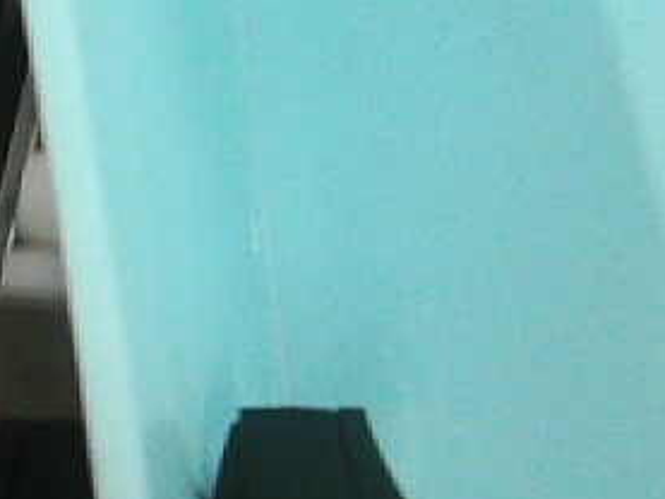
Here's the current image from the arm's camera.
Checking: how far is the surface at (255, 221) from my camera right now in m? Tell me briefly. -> Close to 0.199 m.
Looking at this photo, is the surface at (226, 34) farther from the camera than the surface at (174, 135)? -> Yep
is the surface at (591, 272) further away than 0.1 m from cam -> Yep
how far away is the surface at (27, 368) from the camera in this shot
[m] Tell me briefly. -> 0.311 m, roughly.
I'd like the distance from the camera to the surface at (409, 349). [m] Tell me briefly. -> It's about 0.198 m away.
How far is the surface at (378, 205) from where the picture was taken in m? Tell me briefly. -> Depth: 0.205 m.
